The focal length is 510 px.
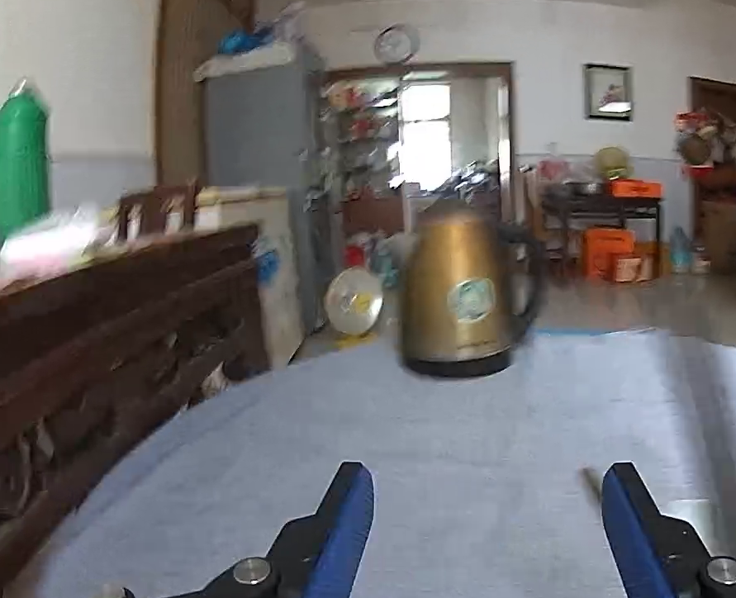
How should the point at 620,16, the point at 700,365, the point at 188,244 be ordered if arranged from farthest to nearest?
the point at 620,16, the point at 188,244, the point at 700,365

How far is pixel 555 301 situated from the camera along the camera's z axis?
3.37 meters

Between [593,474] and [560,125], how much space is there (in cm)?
463.6

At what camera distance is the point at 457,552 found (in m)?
0.30

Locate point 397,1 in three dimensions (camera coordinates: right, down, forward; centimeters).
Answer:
(13.1, -282.9, 423.5)

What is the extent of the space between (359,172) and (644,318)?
290.8 cm

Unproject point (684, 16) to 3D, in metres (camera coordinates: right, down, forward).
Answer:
(2.974, -3.016, 3.823)

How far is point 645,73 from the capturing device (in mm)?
4067

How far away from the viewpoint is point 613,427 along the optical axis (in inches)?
17.20

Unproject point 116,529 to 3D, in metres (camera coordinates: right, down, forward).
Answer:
(-0.223, 0.182, 0.358)

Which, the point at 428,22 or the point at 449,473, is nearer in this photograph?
the point at 449,473

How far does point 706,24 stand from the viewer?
379.2 centimetres

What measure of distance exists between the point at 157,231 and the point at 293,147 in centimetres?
165.0

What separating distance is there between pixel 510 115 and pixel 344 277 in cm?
271.5

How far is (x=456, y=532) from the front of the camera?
0.33m

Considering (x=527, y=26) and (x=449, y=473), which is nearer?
(x=449, y=473)

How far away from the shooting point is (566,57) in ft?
13.67

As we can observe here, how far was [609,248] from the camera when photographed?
3933 millimetres

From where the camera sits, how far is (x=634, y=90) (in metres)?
4.12

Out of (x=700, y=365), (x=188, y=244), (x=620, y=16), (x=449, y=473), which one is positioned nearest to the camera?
(x=449, y=473)

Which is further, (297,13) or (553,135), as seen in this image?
(553,135)

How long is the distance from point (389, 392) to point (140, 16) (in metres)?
2.43

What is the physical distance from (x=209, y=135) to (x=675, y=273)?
397.0 cm
